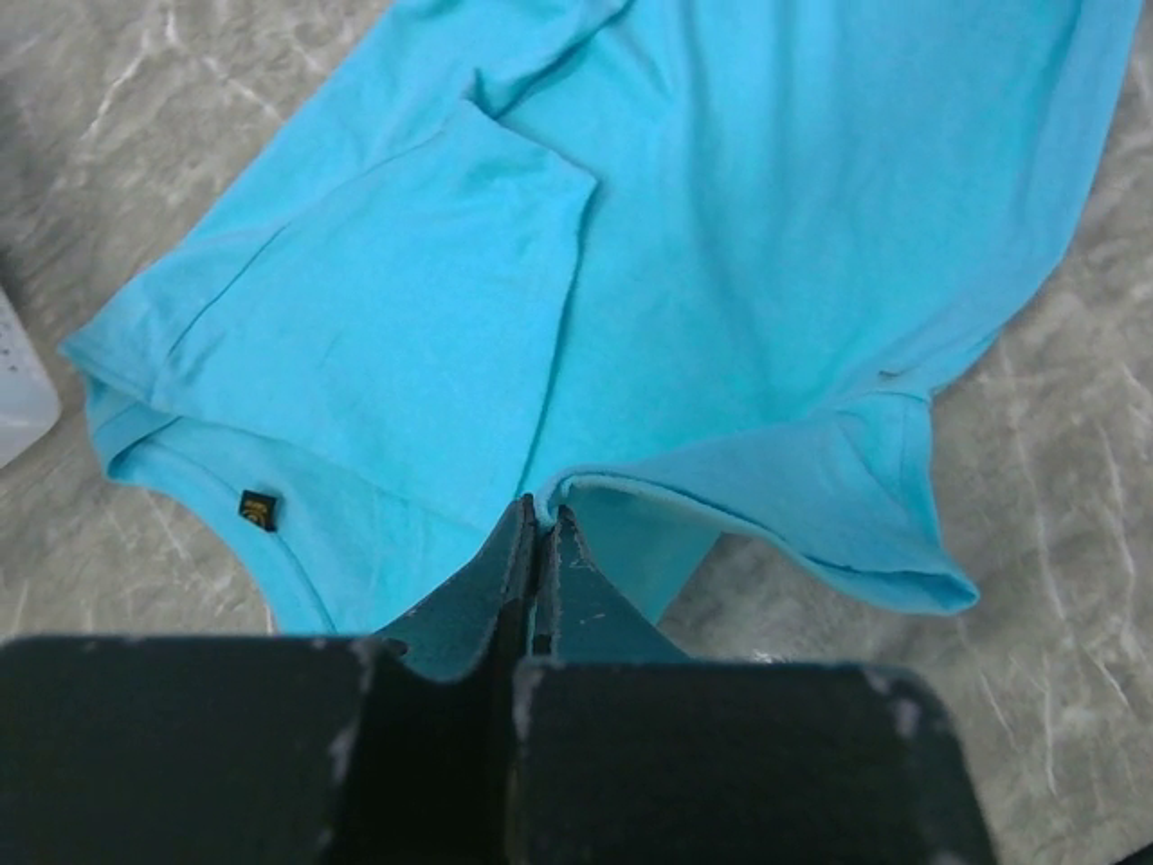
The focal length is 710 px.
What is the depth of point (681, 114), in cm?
30.4
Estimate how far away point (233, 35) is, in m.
0.36
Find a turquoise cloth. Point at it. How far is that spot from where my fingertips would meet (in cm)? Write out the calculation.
Where the fingertips would meet: pixel (545, 521), depth ≈ 14.9 cm
Turquoise cloth: pixel (654, 265), depth ≈ 30.4 cm
Forward = object depth - fingertip depth = 30.4 - 14.9 = 15.5 cm
Right of the fingertips ≈ 4.1 cm
Down from the fingertips ≈ -9.1 cm
Distance = sqrt(forward^2 + right^2 + down^2) = sqrt(15.5^2 + 4.1^2 + (-9.1)^2) = 18.4 cm
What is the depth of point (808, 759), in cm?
3.0
